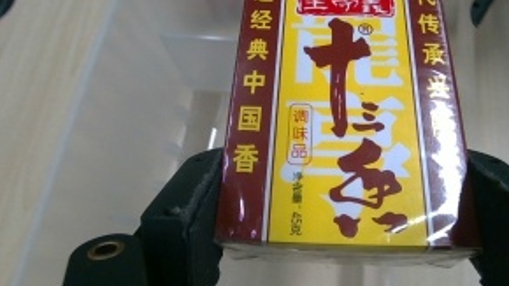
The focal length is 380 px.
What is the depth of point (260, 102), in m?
0.094
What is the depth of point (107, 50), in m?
0.176
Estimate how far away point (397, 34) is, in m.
0.102
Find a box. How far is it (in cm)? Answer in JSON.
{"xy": [344, 186], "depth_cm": 8.6}
